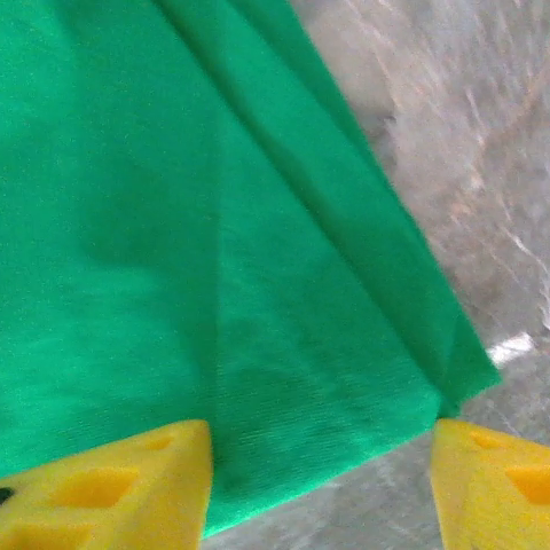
Q: up/down in my cam frame to face the green cloth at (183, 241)
A: up
Q: Is the green cloth found on the right side of the jaws from the camera's view?
A: nope
Q: From where this photo was taken, how far away is the green cloth? Give it in inches.
A: 3.6 inches
